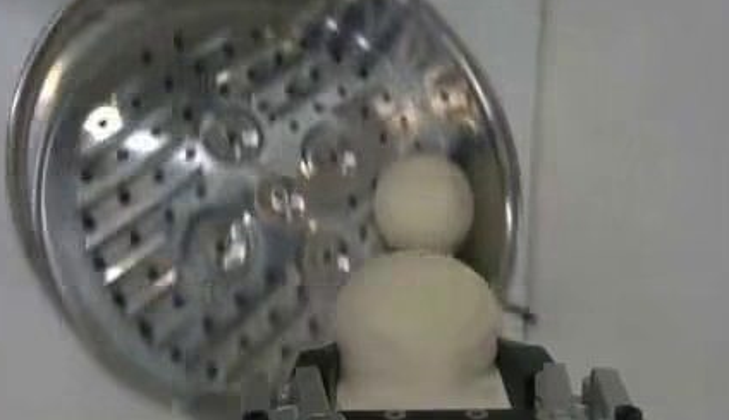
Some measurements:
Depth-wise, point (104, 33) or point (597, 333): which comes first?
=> point (104, 33)
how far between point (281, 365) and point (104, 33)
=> 231mm
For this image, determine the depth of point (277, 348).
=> 369mm
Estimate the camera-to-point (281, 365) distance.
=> 366mm
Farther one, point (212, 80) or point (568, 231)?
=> point (568, 231)
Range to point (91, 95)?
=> 364mm
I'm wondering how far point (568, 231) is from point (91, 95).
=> 472mm
